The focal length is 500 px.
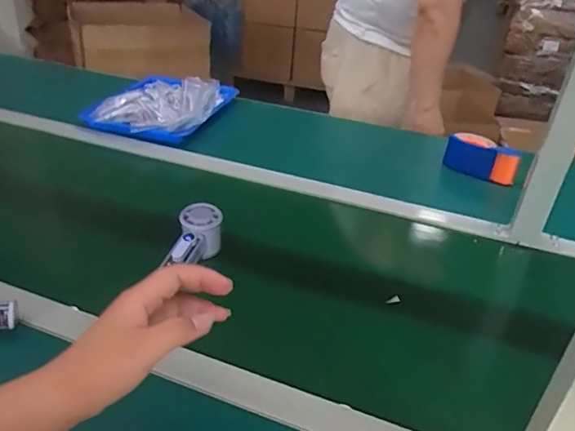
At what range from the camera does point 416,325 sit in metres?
0.666

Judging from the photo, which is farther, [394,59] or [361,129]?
[394,59]

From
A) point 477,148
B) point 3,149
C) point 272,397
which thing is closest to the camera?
point 272,397

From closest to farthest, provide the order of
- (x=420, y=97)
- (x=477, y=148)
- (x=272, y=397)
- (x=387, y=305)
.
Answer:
(x=272, y=397), (x=387, y=305), (x=477, y=148), (x=420, y=97)

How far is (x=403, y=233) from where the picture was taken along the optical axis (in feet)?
4.954

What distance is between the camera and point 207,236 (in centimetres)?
66.5

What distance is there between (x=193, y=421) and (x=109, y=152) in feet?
2.354

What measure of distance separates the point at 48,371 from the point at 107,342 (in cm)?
4.4

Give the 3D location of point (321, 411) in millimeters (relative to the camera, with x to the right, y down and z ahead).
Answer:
(33, 194, 498)

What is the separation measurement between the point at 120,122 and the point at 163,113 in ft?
0.334

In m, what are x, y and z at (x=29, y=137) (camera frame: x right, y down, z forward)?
(-0.569, -0.172, 1.081)

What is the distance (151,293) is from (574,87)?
23.71 inches

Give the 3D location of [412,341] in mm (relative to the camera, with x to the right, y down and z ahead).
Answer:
(164, 167, 669)

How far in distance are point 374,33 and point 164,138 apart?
0.654 metres

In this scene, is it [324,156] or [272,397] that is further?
[324,156]

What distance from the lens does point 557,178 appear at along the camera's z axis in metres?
0.723

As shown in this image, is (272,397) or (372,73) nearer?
(272,397)

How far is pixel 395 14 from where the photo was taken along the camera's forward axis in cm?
126.6

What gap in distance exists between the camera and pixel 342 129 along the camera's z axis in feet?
3.817

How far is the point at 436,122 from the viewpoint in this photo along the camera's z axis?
1352 millimetres

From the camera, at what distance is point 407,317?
0.658 meters

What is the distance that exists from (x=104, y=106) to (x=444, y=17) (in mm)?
770

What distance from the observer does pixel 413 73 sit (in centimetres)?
125.2
